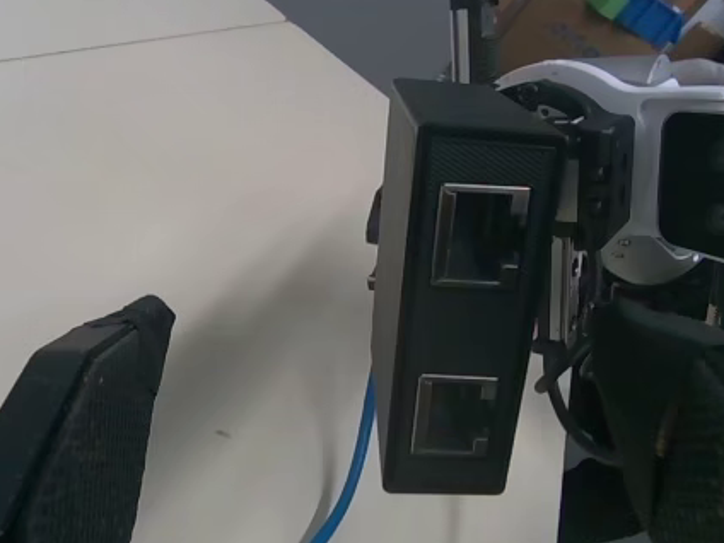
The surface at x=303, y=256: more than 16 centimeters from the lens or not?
yes
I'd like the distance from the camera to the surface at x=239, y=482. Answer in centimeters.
24.2 centimeters
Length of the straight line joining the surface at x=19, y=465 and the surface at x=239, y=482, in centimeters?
19.3 centimeters
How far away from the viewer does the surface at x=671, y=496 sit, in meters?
0.079 meters
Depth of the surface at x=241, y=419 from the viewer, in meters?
0.266 meters
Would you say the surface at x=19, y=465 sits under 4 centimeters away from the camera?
no
